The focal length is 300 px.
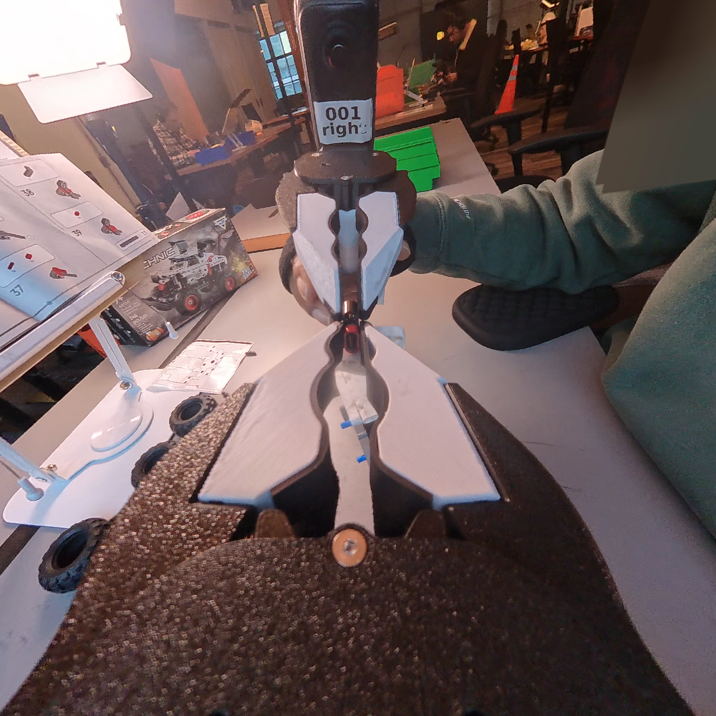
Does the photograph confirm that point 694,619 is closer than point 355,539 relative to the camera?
No

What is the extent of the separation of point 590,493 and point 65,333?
490 millimetres

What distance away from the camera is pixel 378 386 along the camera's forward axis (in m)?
0.104

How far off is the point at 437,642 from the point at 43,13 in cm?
78.2

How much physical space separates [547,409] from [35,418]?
7.637 feet

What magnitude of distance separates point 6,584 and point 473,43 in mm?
4149

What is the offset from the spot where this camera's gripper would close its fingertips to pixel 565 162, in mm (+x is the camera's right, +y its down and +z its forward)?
(588, -542, 700)

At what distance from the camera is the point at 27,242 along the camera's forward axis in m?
0.284

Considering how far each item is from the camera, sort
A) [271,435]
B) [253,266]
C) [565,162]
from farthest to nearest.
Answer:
[565,162]
[253,266]
[271,435]

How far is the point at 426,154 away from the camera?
2.198ft

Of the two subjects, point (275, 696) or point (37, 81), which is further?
point (37, 81)

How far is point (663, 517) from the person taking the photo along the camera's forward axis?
20.8 centimetres

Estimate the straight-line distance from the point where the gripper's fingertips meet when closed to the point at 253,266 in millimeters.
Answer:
581

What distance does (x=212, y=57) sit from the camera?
3.749 metres

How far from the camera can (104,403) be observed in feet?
1.439

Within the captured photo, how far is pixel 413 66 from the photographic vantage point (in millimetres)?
3075

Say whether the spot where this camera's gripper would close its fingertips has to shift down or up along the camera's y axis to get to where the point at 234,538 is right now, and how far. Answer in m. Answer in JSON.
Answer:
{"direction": "down", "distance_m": 0.049}

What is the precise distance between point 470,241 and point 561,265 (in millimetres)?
117

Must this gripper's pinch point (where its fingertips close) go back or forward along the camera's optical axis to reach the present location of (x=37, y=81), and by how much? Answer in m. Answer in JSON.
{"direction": "forward", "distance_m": 0.320}

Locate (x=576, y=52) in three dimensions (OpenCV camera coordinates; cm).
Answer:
(255.5, -357.6, 351.5)

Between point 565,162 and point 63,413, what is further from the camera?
point 565,162

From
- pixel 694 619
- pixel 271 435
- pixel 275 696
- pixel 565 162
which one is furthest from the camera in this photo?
pixel 565 162

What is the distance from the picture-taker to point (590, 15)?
338.5 cm

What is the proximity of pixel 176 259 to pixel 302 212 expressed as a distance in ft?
1.513

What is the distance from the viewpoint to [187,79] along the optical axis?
3.492m

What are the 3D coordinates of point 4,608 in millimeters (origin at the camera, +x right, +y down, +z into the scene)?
(-309, 219, 263)

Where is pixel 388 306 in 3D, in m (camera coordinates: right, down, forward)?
(0.047, -0.081, 0.470)
